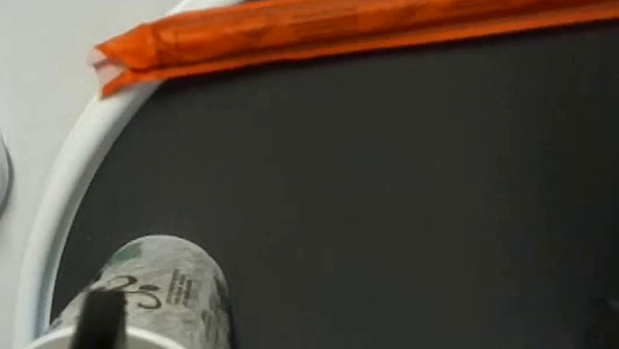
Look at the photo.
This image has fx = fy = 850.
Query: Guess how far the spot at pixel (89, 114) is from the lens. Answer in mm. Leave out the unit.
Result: 351
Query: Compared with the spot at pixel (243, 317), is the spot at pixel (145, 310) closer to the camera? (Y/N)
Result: Y
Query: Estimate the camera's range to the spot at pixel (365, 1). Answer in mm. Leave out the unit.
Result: 334
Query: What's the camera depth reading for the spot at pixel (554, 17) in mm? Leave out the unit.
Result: 343
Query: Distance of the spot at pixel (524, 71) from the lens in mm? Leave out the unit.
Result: 354
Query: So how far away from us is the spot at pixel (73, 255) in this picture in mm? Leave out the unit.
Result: 377
